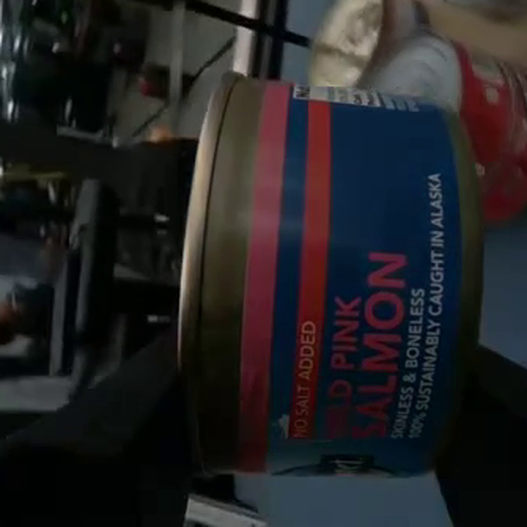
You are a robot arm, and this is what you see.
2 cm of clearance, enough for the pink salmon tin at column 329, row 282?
no
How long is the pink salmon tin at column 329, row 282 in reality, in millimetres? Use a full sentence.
From one end to the other, the pink salmon tin at column 329, row 282 is roughly 65 mm.
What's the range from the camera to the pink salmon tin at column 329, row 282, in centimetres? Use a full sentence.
The range from the camera to the pink salmon tin at column 329, row 282 is 7.3 cm.
